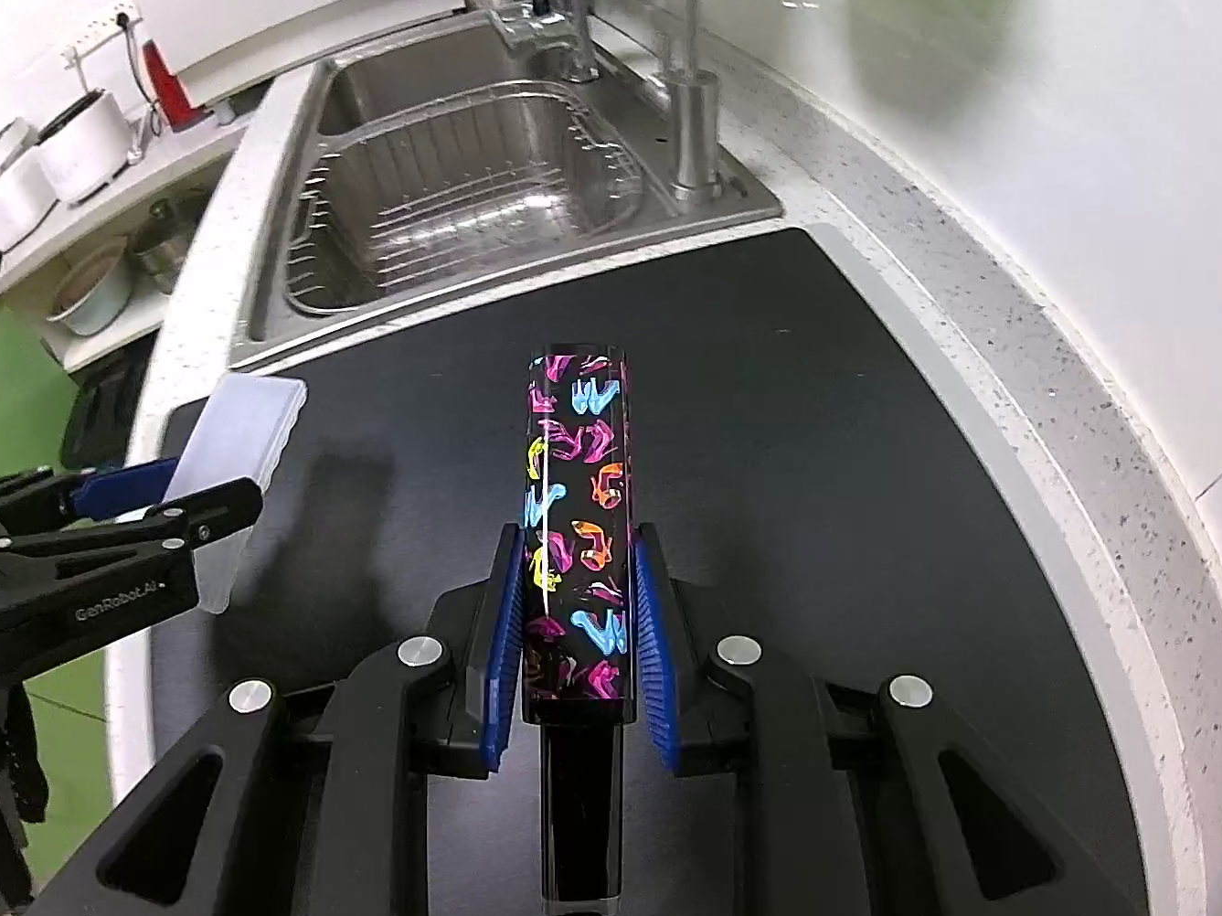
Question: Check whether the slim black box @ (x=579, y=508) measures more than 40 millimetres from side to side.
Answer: nope

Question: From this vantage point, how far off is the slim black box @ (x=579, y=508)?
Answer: roughly 11.0 centimetres

